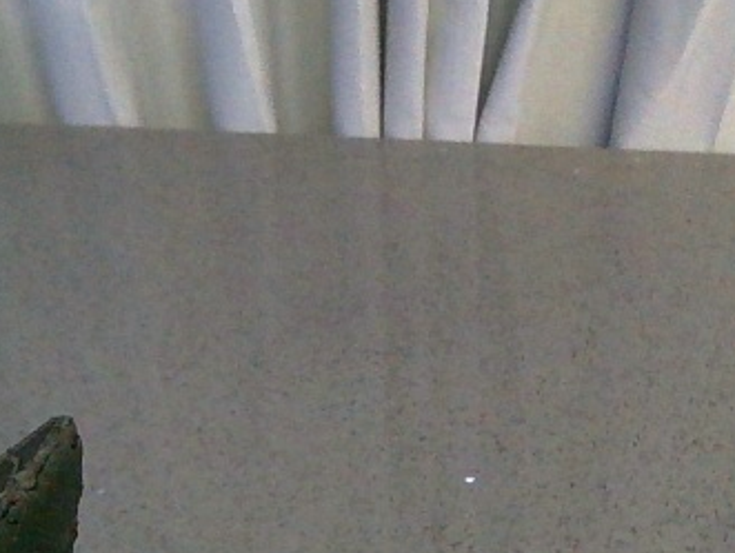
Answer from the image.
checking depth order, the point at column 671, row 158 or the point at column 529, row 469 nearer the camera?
point at column 529, row 469
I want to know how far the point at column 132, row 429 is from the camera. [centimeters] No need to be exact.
42
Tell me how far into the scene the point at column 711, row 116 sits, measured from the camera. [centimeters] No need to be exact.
61
